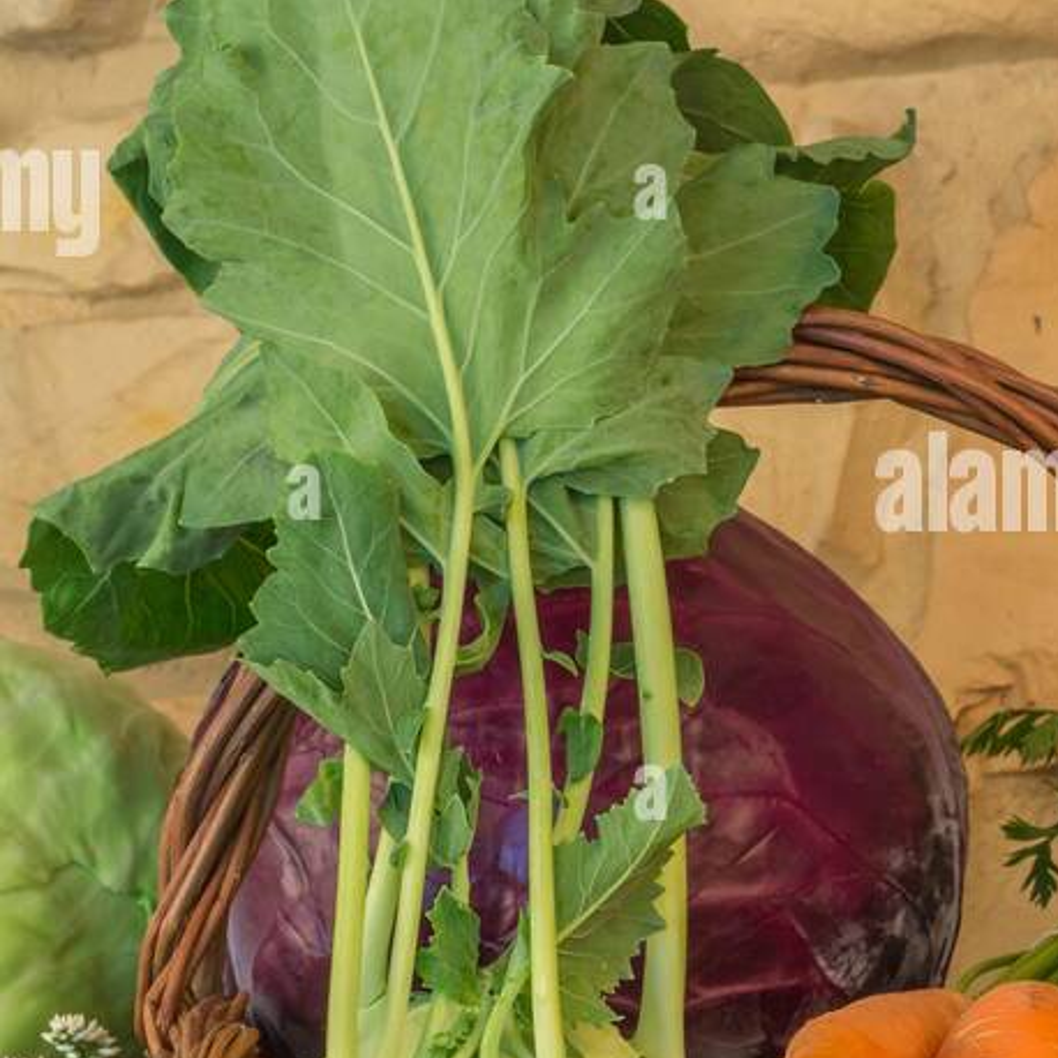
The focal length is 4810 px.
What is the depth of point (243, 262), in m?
1.012
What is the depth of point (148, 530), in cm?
108.2
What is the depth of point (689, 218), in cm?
103.3
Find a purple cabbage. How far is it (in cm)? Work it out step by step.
Position in the image: (763, 855)
Endpoints: (229, 932), (962, 765)
Apparent span = √((962 - 229)² + (932 - 765)²) = 752 px
Actual span ≈ 18.6 cm
Depth = focal length · actual span / apparent span = 4810 · 18.6 / 752 = 119.0 cm
